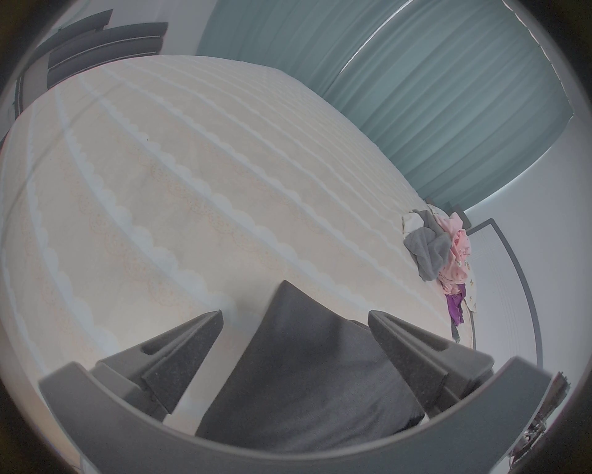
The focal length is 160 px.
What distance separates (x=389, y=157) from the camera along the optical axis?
3.835ft

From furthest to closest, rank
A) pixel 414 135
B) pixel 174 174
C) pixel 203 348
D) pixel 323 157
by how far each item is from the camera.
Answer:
1. pixel 414 135
2. pixel 323 157
3. pixel 174 174
4. pixel 203 348

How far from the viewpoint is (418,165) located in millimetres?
1098

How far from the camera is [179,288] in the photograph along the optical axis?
101 millimetres

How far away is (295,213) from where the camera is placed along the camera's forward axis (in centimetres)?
19.9

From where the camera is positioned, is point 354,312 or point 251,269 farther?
point 354,312

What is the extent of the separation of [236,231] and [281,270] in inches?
2.26

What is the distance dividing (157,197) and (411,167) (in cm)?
163.9

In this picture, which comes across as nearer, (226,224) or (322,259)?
(226,224)

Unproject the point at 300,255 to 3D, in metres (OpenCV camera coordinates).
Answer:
(0.005, 0.019, 0.174)

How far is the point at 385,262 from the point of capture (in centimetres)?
26.6

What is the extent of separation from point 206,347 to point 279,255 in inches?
4.11

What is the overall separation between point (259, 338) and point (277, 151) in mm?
256

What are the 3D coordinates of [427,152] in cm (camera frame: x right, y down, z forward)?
(109.4, -70.8, 99.2)

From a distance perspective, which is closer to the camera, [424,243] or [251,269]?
[251,269]

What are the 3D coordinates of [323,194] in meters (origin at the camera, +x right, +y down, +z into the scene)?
(0.046, -0.069, 0.252)

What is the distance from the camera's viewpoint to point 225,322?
108 millimetres

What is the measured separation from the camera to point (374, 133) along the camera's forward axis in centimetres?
109.0

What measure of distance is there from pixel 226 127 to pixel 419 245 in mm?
474

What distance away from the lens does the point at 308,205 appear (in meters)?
0.220

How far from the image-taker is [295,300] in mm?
137

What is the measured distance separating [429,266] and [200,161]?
502mm

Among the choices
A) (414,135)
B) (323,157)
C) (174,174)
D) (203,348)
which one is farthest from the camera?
(414,135)
